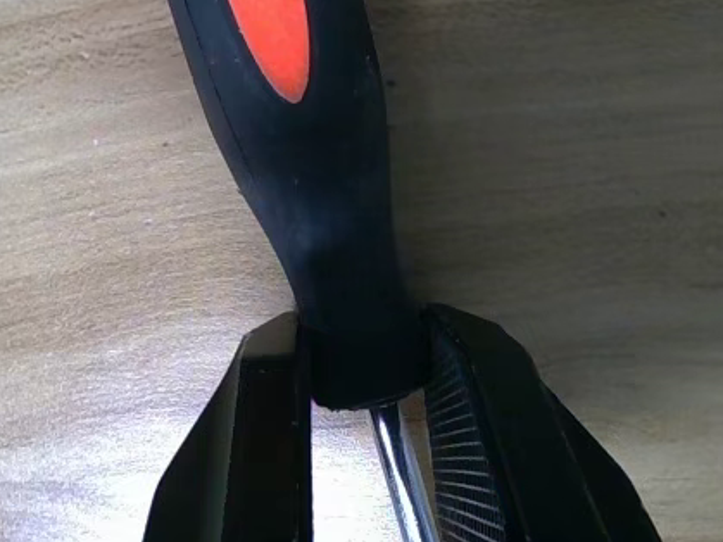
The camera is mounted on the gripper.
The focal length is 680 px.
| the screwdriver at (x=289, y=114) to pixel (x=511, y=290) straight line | 4.8 cm. |
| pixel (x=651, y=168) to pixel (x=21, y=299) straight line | 10.4 cm. |
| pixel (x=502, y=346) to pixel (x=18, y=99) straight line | 8.5 cm. |
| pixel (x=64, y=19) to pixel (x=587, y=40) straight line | 8.2 cm. |
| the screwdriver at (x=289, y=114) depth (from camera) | 8.2 cm. |
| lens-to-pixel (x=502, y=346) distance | 8.3 cm. |
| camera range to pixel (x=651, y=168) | 10.8 cm. |
